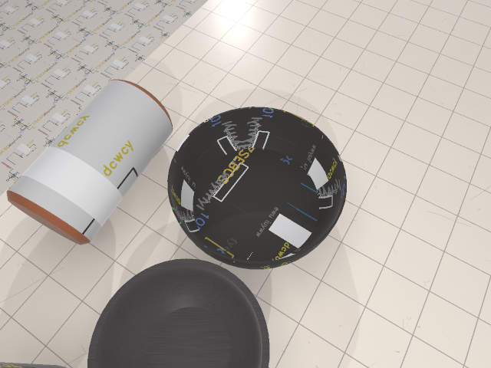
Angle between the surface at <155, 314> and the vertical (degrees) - 52 deg
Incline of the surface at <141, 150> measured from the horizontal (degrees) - 74 deg
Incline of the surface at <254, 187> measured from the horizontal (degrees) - 0 deg
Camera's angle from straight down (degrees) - 28 deg
